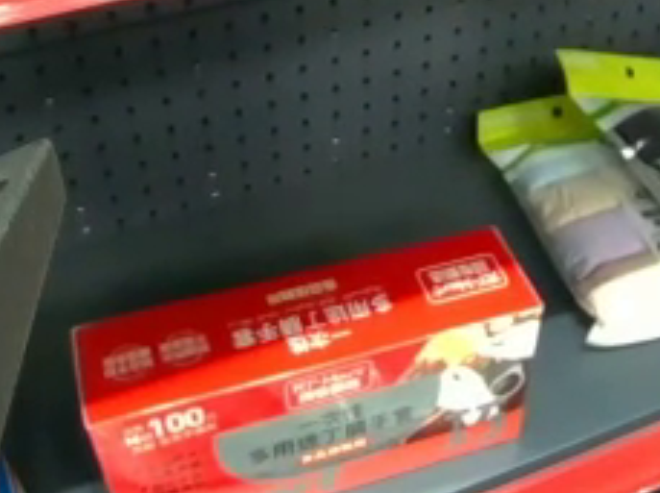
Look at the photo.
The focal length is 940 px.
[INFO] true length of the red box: 9.4 inches.
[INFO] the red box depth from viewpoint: 18.6 inches.
